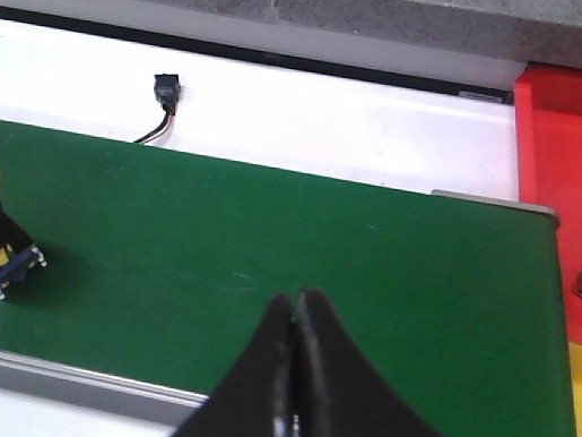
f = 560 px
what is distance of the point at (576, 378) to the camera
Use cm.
35.1 cm

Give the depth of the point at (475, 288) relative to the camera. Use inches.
12.4 in

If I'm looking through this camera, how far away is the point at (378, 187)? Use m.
0.352 m

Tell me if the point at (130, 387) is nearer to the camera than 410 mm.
Yep

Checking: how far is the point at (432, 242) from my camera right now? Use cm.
33.0 cm

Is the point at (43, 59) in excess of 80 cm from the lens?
Nope

